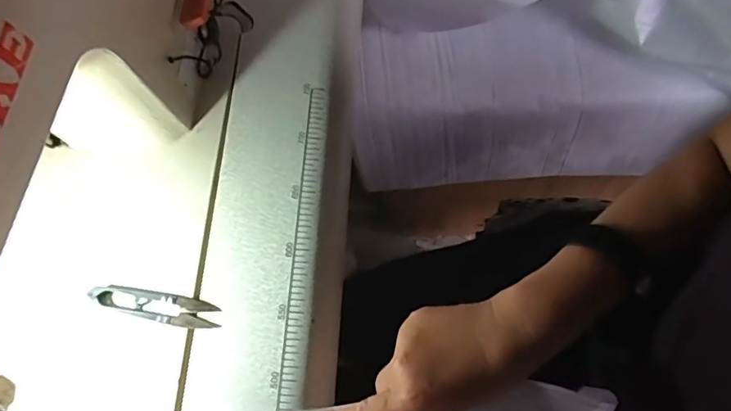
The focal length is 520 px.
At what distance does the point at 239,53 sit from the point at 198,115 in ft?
0.236

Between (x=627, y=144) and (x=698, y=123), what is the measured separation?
10.1 cm

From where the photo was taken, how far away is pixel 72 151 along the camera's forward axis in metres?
0.488

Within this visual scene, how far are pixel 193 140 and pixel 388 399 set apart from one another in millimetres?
281

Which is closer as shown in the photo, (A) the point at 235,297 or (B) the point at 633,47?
(A) the point at 235,297

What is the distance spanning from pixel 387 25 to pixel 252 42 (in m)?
0.252

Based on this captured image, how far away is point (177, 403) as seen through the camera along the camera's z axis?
15.51 inches

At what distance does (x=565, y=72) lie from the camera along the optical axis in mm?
676

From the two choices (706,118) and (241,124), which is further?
(706,118)

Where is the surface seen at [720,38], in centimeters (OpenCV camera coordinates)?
(44.8, -21.0, 63.7)

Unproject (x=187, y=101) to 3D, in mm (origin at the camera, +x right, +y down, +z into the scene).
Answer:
(-154, -90, 471)

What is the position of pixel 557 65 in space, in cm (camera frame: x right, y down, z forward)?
(25.0, -18.2, 67.3)

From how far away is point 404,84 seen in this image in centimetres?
70.8

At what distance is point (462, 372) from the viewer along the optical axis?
1.096 feet

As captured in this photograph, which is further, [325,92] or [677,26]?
[677,26]

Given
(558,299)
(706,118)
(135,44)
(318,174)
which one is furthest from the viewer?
(706,118)

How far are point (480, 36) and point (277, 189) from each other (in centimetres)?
36.3

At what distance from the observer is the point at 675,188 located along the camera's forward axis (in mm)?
368

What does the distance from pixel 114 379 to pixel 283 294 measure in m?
0.142

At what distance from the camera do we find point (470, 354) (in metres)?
0.336

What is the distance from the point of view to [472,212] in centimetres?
112.1

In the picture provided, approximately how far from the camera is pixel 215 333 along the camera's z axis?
41.2cm

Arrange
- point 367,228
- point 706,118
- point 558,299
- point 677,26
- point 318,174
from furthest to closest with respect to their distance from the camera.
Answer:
point 367,228 > point 706,118 > point 677,26 > point 318,174 > point 558,299
